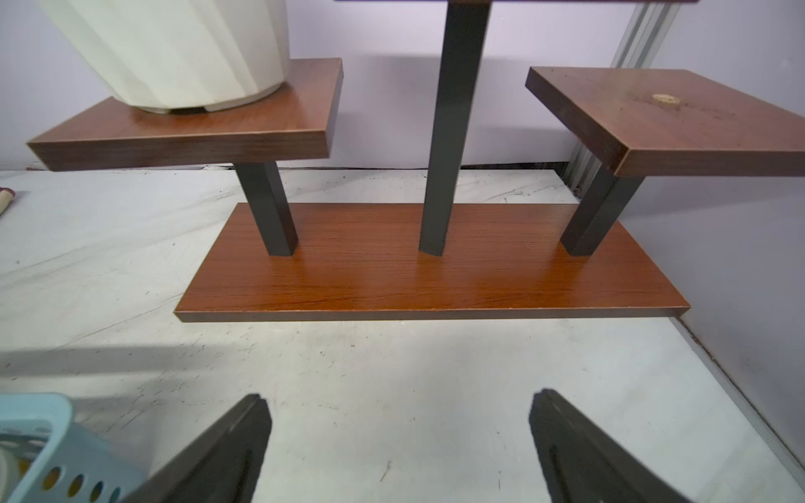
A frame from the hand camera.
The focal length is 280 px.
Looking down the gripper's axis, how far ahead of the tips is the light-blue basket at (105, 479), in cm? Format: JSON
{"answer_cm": 1.8}
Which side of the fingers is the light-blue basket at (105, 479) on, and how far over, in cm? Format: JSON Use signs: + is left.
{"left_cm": 15.5}
